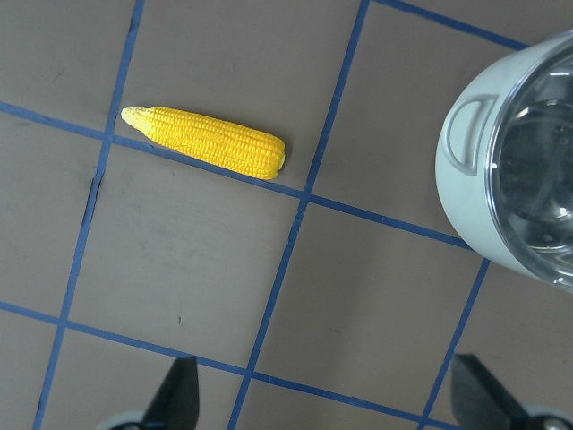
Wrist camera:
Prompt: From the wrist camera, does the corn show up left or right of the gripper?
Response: left

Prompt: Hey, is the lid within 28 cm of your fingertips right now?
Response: no

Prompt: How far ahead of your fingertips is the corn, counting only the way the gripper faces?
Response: Approx. 29.4 cm.

